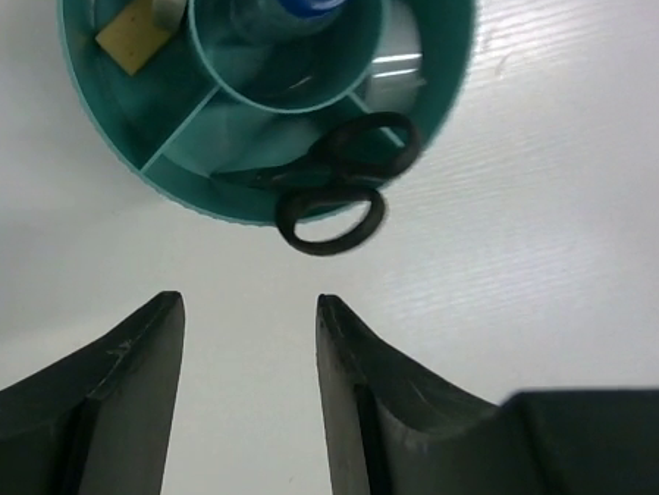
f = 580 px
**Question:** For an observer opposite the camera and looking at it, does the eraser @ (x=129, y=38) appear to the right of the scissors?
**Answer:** Yes

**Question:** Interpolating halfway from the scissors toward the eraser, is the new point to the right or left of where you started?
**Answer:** Left

